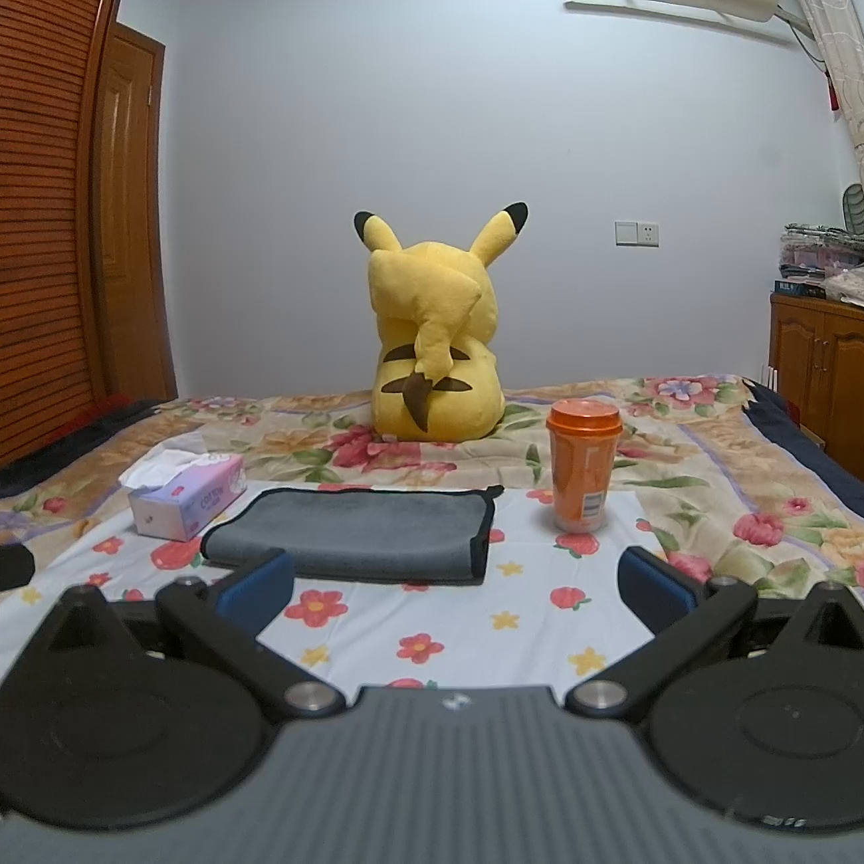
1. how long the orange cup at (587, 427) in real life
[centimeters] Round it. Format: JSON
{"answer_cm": 14}
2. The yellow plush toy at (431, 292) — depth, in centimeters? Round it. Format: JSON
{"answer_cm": 78}
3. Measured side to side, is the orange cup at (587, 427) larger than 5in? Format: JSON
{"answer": false}
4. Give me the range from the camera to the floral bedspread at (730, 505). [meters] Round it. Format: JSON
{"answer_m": 0.58}
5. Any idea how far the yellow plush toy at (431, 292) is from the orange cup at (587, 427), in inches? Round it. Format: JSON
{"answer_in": 16}
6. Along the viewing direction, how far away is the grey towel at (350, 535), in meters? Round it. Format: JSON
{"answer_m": 0.51}
